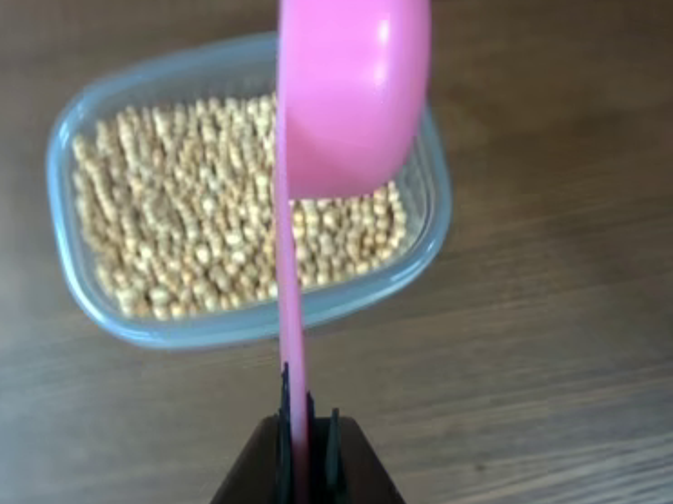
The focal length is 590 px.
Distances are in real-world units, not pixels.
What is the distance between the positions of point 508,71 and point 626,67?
0.07 m

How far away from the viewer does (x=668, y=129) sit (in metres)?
0.33

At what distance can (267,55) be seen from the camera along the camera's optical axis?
0.800 feet

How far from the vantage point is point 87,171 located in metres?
0.24

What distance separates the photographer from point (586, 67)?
0.33 metres

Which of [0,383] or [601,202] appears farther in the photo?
[601,202]

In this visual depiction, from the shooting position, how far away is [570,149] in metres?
0.32

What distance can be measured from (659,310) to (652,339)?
16 mm

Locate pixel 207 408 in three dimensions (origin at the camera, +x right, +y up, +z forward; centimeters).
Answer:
(-6.4, -7.8, 29.3)

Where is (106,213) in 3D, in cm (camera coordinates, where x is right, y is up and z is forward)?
(-9.4, 1.6, 23.5)

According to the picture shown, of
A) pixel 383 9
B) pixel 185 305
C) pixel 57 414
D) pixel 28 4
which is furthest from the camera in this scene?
pixel 28 4

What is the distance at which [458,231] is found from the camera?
31.3cm

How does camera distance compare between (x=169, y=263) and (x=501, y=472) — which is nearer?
(x=169, y=263)

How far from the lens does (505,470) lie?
29.7cm

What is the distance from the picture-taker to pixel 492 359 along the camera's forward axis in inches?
11.97

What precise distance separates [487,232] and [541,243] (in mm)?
29

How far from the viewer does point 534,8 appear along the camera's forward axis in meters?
0.33

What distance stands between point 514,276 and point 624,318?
6.0cm

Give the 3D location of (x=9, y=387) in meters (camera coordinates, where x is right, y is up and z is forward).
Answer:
(-0.164, -0.068, 0.289)

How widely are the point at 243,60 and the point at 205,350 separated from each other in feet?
0.47

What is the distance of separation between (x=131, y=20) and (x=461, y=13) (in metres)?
0.19

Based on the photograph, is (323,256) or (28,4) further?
(28,4)

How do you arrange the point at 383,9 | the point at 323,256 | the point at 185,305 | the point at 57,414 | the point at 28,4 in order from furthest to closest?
the point at 28,4
the point at 57,414
the point at 323,256
the point at 185,305
the point at 383,9
